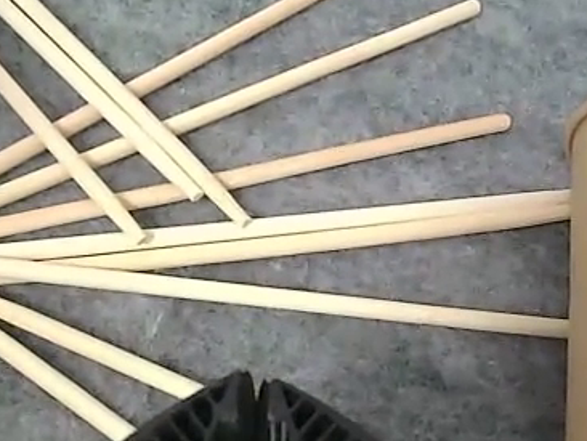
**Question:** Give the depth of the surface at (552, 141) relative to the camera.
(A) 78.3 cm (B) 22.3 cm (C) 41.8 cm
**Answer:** (B) 22.3 cm

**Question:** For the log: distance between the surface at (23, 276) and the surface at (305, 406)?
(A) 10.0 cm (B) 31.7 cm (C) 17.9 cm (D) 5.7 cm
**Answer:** (A) 10.0 cm

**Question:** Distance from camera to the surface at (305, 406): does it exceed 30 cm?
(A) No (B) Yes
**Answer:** (A) No

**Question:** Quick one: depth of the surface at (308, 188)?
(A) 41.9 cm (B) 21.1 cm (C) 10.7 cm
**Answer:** (B) 21.1 cm

